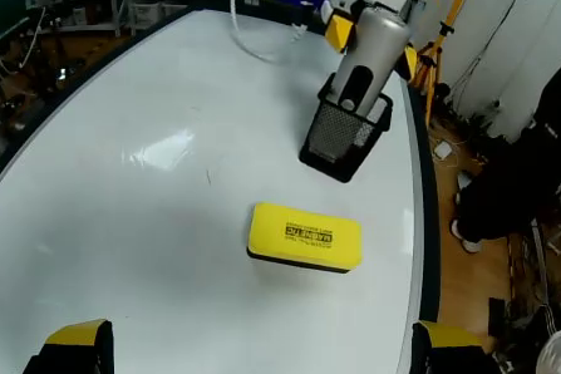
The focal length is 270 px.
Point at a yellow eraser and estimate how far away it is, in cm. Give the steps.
Location: (288, 236)
Endpoints: (301, 265), (311, 213)
Size in the image = √((311 - 301)² + (265 - 213)²) = 53 px
Physical size ≈ 5.1 cm
Depth = focal length × physical size / size in the image = 270 × 5.1 / 53 = 26.0 cm
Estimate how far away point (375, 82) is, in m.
0.21
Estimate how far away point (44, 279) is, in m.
0.20
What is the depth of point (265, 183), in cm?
30.0
